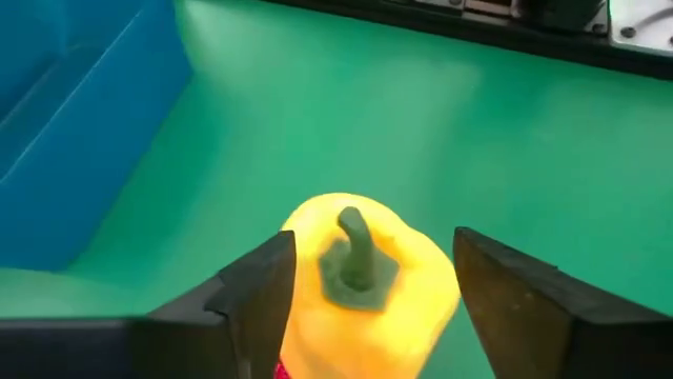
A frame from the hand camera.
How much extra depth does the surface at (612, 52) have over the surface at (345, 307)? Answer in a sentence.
The additional distance from the camera to the surface at (612, 52), beyond the surface at (345, 307), is 12.7 cm.
